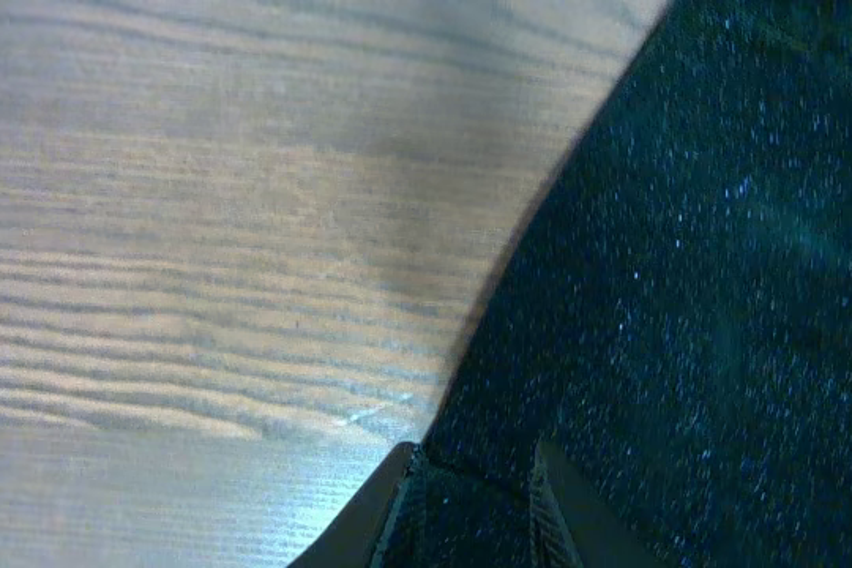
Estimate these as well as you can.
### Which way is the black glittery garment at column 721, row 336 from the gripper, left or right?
Pretty sure it's right.

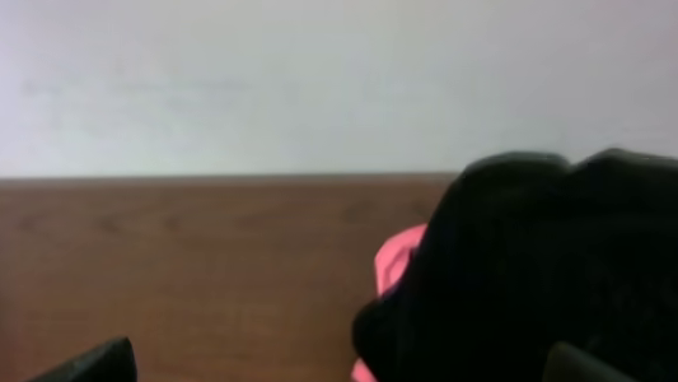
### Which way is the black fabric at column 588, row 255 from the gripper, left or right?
Pretty sure it's right.

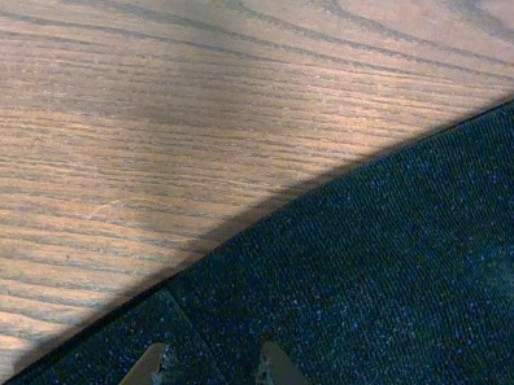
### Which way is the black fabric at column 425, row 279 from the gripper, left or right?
Pretty sure it's right.

